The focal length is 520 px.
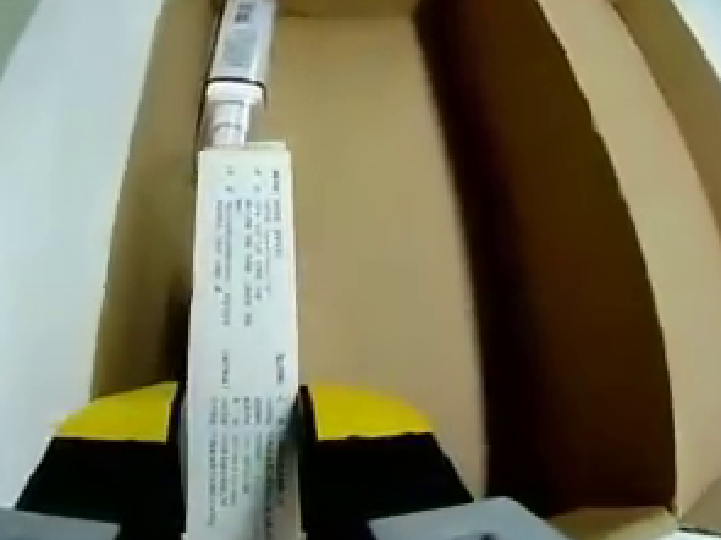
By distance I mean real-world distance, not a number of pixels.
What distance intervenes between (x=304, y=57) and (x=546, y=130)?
0.147 m

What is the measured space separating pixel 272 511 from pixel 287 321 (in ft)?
0.157

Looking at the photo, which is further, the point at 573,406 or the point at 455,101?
the point at 455,101

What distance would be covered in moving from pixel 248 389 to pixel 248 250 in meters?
0.037

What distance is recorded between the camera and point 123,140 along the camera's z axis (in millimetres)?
240

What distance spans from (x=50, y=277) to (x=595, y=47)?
0.276 meters

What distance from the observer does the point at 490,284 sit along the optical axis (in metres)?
0.228

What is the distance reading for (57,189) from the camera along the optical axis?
0.737ft

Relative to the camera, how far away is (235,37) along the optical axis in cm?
23.4

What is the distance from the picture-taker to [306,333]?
212 mm

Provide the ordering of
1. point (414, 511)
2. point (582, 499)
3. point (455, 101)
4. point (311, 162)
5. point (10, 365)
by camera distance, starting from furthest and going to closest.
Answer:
point (455, 101)
point (311, 162)
point (10, 365)
point (582, 499)
point (414, 511)

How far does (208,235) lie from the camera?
0.437 feet

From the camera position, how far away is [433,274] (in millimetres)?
228

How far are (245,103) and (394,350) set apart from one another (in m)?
0.129

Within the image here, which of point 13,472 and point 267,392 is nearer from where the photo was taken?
point 267,392

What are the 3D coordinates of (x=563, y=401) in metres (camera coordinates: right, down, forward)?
(0.076, 0.051, 0.177)

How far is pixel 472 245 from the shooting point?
0.236 m

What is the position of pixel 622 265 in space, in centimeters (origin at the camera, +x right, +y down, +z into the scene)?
(8.5, 0.3, 15.3)

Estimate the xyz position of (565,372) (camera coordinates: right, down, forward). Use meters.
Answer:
(0.076, 0.040, 0.177)

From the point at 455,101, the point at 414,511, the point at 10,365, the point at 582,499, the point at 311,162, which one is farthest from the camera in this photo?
the point at 455,101

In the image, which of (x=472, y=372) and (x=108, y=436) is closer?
(x=108, y=436)

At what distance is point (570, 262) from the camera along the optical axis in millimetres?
180

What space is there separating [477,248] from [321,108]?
10.7 centimetres
